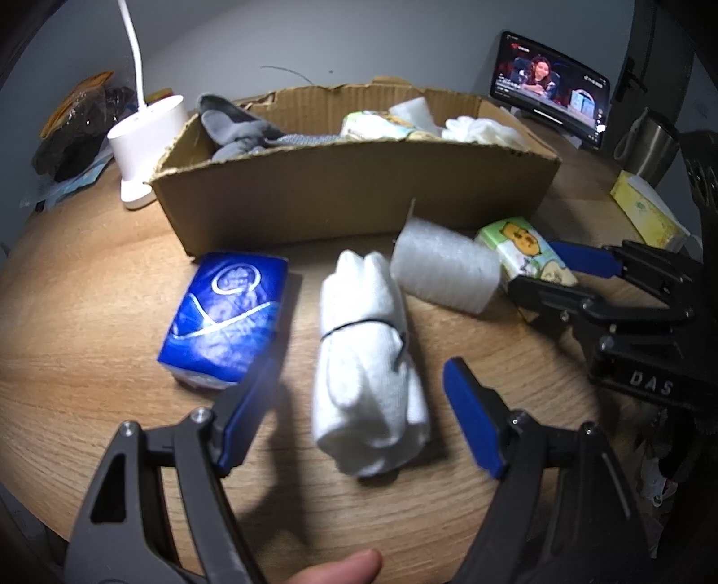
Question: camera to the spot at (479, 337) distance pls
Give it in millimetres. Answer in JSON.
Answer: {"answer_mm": 143}

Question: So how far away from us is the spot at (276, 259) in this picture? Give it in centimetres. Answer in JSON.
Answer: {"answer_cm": 14.6}

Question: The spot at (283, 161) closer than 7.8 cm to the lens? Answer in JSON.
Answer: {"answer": false}

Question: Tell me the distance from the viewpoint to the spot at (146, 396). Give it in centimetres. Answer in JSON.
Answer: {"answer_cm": 11.1}

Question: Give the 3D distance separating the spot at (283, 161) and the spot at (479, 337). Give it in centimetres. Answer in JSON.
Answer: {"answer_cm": 13.7}

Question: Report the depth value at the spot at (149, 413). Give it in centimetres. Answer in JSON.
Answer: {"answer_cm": 10.6}

